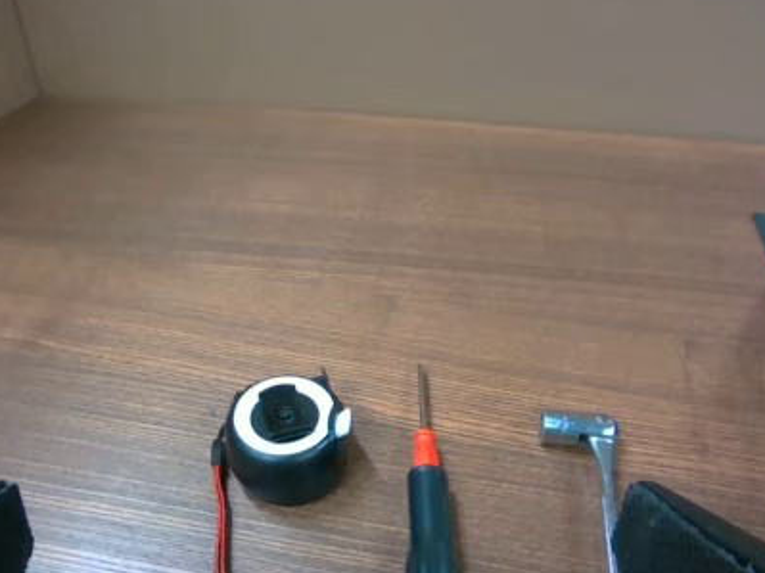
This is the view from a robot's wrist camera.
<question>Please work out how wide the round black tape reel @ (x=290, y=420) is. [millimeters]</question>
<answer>52 mm.</answer>
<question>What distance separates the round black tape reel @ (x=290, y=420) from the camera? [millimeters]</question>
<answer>270 mm.</answer>
